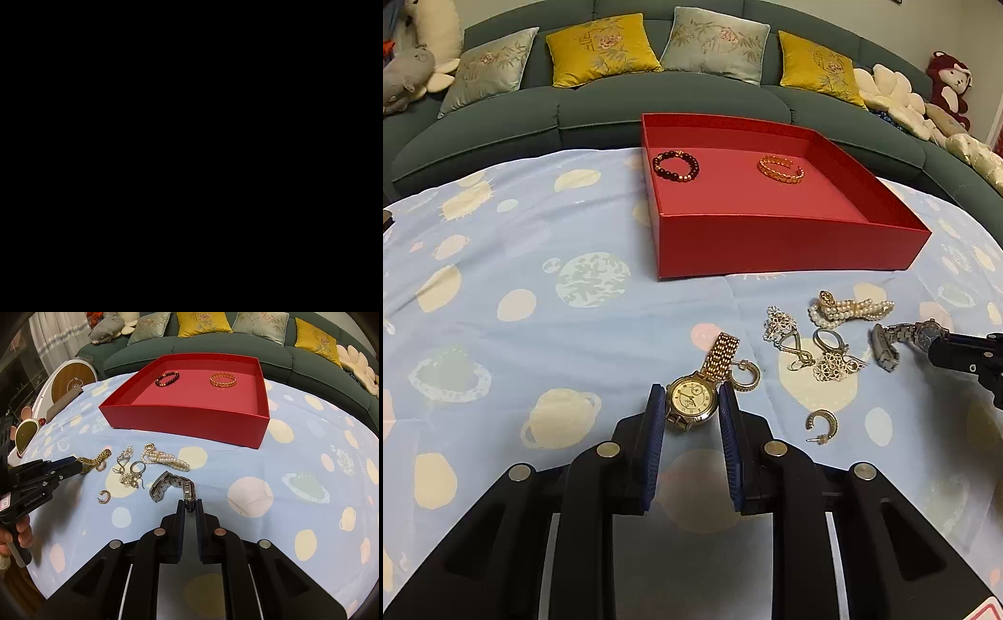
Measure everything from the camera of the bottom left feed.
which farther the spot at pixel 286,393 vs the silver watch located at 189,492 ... the spot at pixel 286,393
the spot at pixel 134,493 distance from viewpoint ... 16 cm
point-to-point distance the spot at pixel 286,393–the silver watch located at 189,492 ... 28 cm
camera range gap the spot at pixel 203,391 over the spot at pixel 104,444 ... 4 cm
